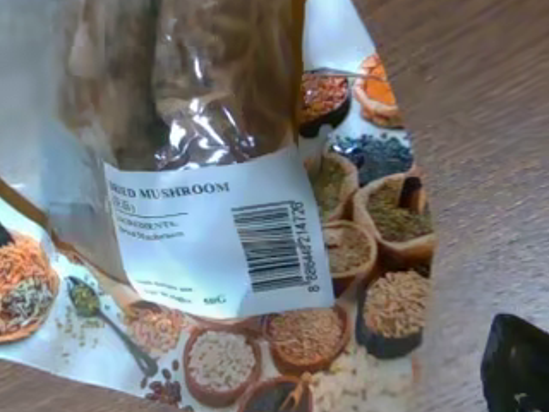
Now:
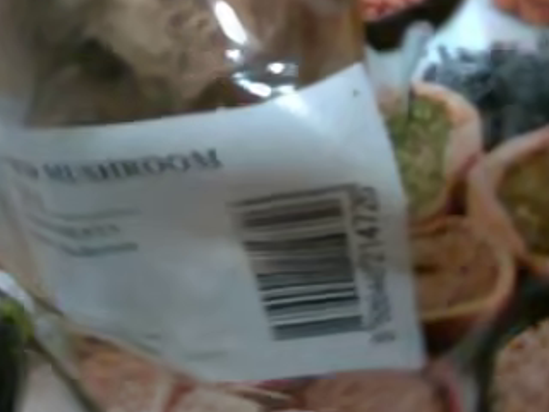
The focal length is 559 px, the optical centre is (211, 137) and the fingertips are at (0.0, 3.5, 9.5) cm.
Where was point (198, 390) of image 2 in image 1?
[207, 332]
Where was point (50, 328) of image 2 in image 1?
[110, 302]
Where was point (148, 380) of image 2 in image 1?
[174, 330]
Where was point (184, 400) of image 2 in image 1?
[199, 339]
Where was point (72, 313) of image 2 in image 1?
[135, 282]
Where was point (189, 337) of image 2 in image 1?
[208, 288]
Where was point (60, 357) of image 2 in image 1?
[116, 322]
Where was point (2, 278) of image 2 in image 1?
[79, 270]
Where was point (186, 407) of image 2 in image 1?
[200, 343]
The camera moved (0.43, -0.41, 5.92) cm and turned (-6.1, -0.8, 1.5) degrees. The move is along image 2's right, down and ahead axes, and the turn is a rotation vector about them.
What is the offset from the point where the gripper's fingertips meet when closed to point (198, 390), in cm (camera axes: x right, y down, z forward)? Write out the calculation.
Same point in image 1: (207, 332)
Lens distortion: small
Corrected for the turn = (207, 332) rotated by (6.1, 0.8, -1.5) degrees = (219, 267)
Parallax in y = 267 − 390 = -123 px
Pixels from centre = 267 − 137 = 130 px
Depth = (focal length × move down − pixels from centre × move ahead) ÷ parallax = (559 × (-0.41) − 130 × 5.92) ÷ (-123) = (-229.19 − 769.6) ÷ (-123) = -998.79 ÷ (-123) = 8.1 cm
Right of the camera = (x − centre x) × depth ÷ focal length = (198 − 211) × 8.1 ÷ 559 = -0.2 cm
Down from the camera = (y − centre y) × depth ÷ focal length = (390 − 137) × 8.1 ÷ 559 = 3.7 cm
From the fingertips = (right, down, depth) − fingertips = (-0.2, 3.7, 8.1) − (0.0, 3.5, 9.5) = (-0.2, 0.2, -1.4) cm
Between the fingers? yes
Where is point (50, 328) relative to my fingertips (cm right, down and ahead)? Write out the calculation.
Same point in image 1: (110, 302)
Lens distortion: small
Corrected for the turn = (110, 302) rotated by (6.1, 0.8, -1.5) degrees = (124, 241)
Parallax in y = 241 − 328 = -87 px
Pixels from centre = 241 − 137 = 104 px
Depth = (focal length × move down − pixels from centre × move ahead) ÷ parallax = (559 × (-0.41) − 104 × 5.92) ÷ (-87) = (-229.19 − 615.68) ÷ (-87) = -844.87 ÷ (-87) = 9.7 cm
Right of the camera = (x − centre x) × depth ÷ focal length = (50 − 211) × 9.7 ÷ 559 = -2.8 cm
Down from the camera = (y − centre y) × depth ÷ focal length = (328 − 137) × 9.7 ÷ 559 = 3.3 cm
From the fingertips = (right, down, depth) − fingertips = (-2.8, 3.3, 9.7) − (0.0, 3.5, 9.5) = (-2.8, -0.2, 0.2) cm
Between the fingers? maybe
